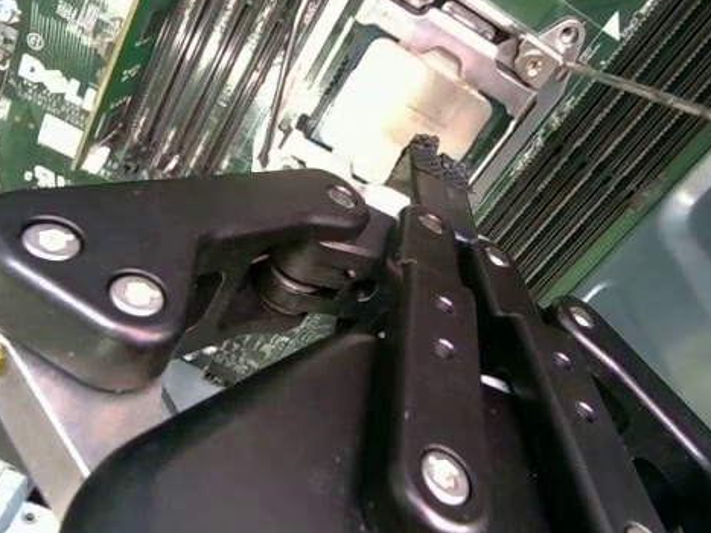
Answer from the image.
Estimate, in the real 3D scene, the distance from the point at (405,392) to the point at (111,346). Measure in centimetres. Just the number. 3.3
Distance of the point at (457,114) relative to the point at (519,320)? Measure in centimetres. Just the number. 9.8
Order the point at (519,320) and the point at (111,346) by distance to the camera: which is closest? point at (111,346)
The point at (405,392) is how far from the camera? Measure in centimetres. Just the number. 7.2
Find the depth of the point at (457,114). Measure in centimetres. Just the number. 18.1
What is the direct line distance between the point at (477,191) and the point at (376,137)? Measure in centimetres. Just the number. 4.0
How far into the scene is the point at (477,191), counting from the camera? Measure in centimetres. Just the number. 20.2
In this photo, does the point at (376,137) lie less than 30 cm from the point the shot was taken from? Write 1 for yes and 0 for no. 1
